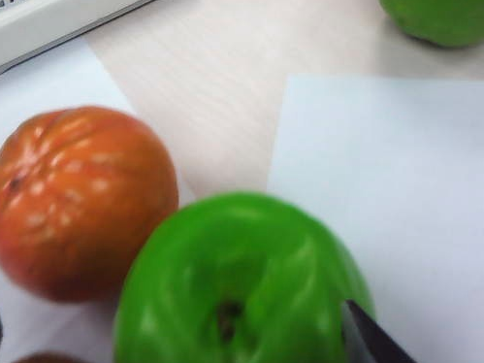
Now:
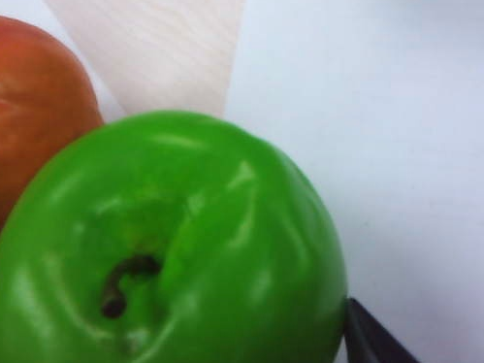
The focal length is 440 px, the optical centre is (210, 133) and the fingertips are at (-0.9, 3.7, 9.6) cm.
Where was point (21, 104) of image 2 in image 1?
[131, 178]
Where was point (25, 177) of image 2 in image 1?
[131, 232]
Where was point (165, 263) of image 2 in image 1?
[246, 306]
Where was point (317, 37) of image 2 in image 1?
[342, 130]
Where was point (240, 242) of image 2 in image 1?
[307, 293]
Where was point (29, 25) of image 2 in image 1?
[131, 117]
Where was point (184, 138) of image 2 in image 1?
[263, 216]
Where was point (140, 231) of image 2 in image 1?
[229, 282]
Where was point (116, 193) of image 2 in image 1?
[214, 254]
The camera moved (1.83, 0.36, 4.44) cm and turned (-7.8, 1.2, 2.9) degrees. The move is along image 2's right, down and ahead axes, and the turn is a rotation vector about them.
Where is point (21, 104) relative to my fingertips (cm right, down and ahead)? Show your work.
Match in image 1: (131, 178)
Lens distortion: small
Corrected for the turn = (131, 178) rotated by (7.8, -1.2, -2.9) degrees = (123, 122)
Disparity in x = 123 − 21 = 102 px
Pixels from centre = 123 − 210 = -87 px
Depth = (focal length × move right − pixels from centre × move ahead) / disparity = (440 × 1.83 − (-87) × 4.44) / 102 = (805.2 − (-386.28)) / 102 = 1191.48 / 102 = 11.7 cm
Right of the camera = (x − centre x) × depth / focal length = (21 − 210) × 11.7 / 440 = -5.0 cm
Down from the camera = (y − centre y) × depth / focal length = (104 − 133) × 11.7 / 440 = -0.8 cm
From the fingertips = (right, down, depth) − fingertips = (-5.0, -0.8, 11.7) − (-0.9, 3.7, 9.6) = (-4.1, -4.5, 2.1) cm
If I closed now, would that point be between the fingertips? no
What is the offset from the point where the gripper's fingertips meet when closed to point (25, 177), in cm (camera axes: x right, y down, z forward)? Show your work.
Match in image 1: (131, 232)
Lens distortion: small
Corrected for the turn = (131, 232) rotated by (7.8, -1.2, -2.9) degrees = (127, 175)
Disparity in x = 127 − 25 = 102 px
Pixels from centre = 127 − 210 = -83 px
Depth = (focal length × move right − pixels from centre × move ahead) / disparity = (440 × 1.83 − (-83) × 4.44) / 102 = (805.2 − (-368.52)) / 102 = 1173.72 / 102 = 11.5 cm
Right of the camera = (x − centre x) × depth / focal length = (25 − 210) × 11.5 / 440 = -4.8 cm
Down from the camera = (y − centre y) × depth / focal length = (177 − 133) × 11.5 / 440 = 1.1 cm
From the fingertips = (right, down, depth) − fingertips = (-4.8, 1.1, 11.5) − (-0.9, 3.7, 9.6) = (-3.9, -2.6, 1.9) cm
If I closed now, would that point be between the fingertips? no
